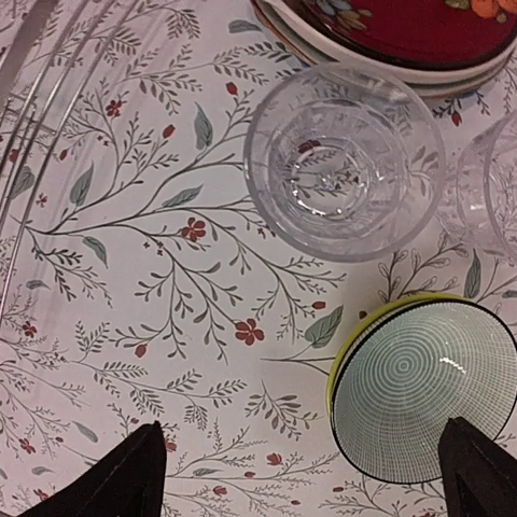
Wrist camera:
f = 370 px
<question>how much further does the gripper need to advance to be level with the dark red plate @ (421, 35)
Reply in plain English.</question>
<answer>The along-axis distance from the fingertips to the dark red plate @ (421, 35) works out to 15.3 centimetres.</answer>
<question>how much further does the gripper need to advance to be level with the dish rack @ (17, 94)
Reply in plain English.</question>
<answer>The along-axis distance from the fingertips to the dish rack @ (17, 94) works out to 18.9 centimetres.</answer>
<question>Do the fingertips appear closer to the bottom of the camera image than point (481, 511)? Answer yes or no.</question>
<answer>No.</answer>
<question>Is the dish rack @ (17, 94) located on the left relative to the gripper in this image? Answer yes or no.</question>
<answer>yes</answer>
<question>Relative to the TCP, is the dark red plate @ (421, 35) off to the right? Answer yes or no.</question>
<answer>yes</answer>
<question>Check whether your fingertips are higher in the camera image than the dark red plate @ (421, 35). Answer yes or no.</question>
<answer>No.</answer>
